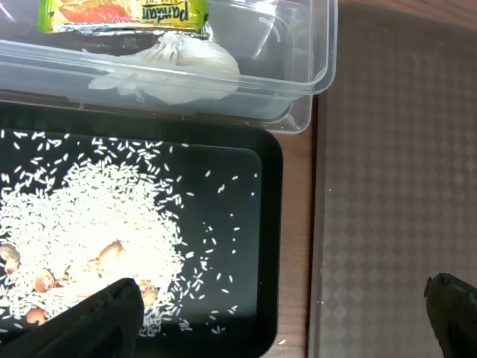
Where does the green-and-yellow printed wrapper located at (66,15) sit relative to the end effector, in its frame, along all three axes (centimeters)? Answer in a sentence.
Shift 17.8 cm to the left, 7.8 cm up and 22.5 cm forward.
Would the black tray located at (227,150) remain out ahead of the end effector after it moves 8.9 cm forward? Return a boolean.
true
The black tray located at (227,150) right of the gripper? Return a boolean.
false
